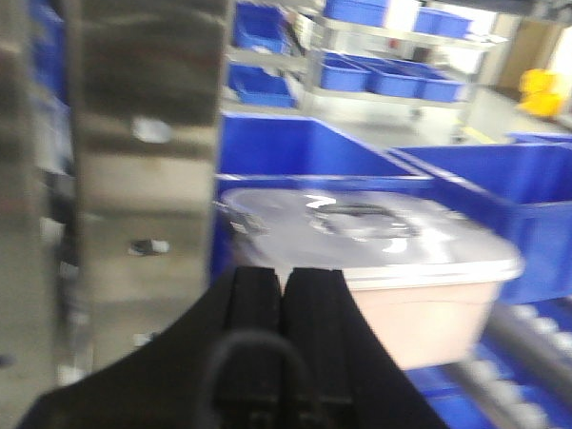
Pick the nearer of point (188, 18) and point (488, 246).
=> point (188, 18)
What distance is point (509, 227) from the camera at?
=> roughly 25.9in
Is point (352, 352) at less than 8in from the camera?
=> yep
Please estimate how far point (188, 18) lies from point (509, 227).
=> roughly 24.1in
Next, the distance between point (510, 170) and point (352, 352).
=> roughly 46.7in
In this picture, how far from the camera is point (15, 13)?
=> roughly 5.1in
